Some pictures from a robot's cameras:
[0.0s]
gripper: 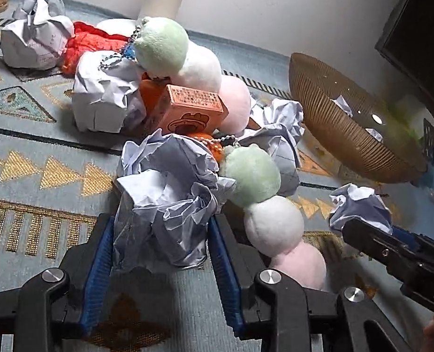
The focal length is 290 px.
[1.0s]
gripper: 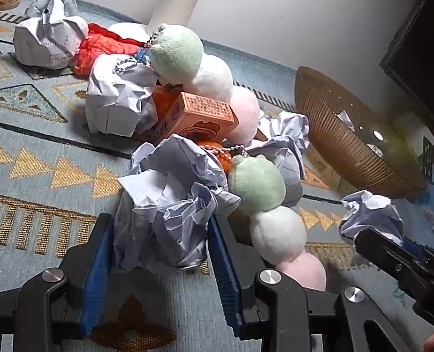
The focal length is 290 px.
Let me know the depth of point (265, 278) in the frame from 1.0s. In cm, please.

8 cm

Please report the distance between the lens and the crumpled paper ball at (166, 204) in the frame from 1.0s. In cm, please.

11 cm

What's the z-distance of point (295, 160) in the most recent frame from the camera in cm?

22 cm

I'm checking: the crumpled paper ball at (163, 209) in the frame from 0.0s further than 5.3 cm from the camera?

Yes

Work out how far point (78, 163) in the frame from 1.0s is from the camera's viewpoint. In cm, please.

17 cm

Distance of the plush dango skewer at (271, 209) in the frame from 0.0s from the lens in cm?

17 cm

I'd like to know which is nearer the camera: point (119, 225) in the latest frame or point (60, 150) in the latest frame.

Point (119, 225) in the latest frame

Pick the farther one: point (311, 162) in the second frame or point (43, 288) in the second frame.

Point (311, 162) in the second frame

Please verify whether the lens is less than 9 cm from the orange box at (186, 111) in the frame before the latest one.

No

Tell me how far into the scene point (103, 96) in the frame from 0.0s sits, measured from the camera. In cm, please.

17 cm

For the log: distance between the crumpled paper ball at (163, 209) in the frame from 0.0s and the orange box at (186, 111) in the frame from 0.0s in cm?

9 cm

